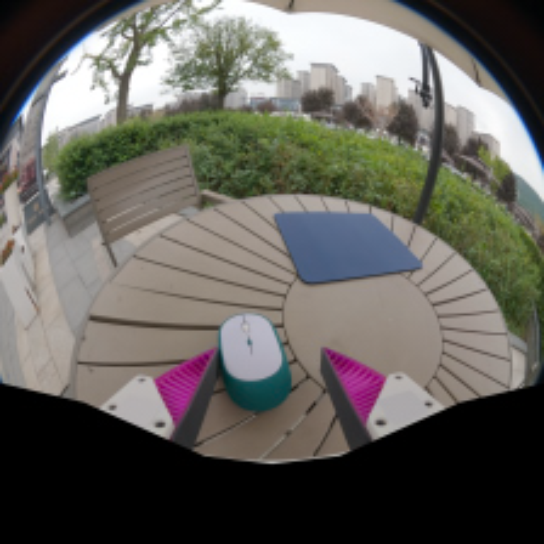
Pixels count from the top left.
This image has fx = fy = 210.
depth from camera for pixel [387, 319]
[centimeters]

24.4

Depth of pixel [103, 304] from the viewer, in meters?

0.224

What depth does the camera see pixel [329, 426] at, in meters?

0.149

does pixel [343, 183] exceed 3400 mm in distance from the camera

No.

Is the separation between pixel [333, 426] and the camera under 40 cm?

Yes.

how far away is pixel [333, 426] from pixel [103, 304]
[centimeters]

31.8

